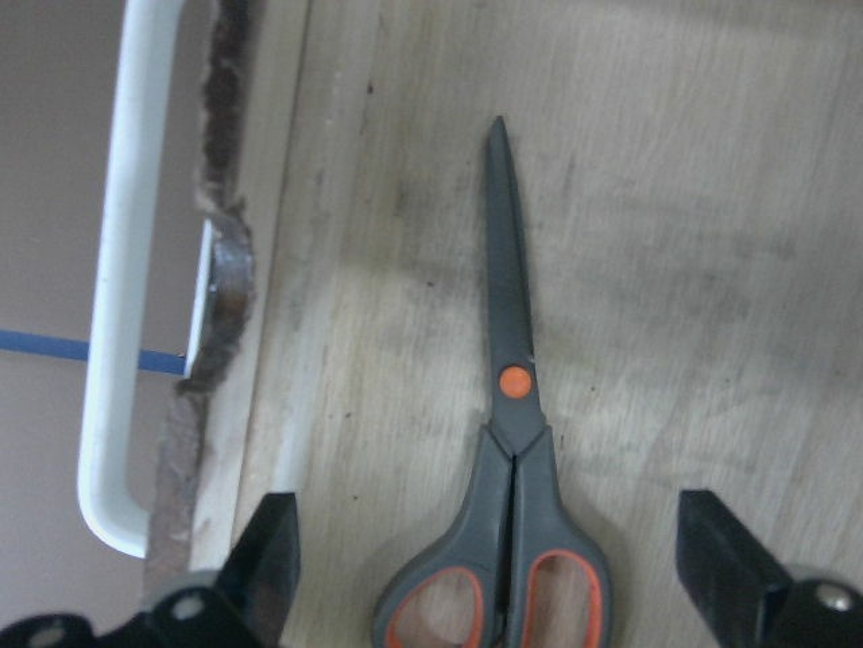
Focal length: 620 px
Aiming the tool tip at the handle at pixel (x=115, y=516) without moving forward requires 102 mm left and 3 mm up.
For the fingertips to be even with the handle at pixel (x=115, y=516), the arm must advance 14 mm.
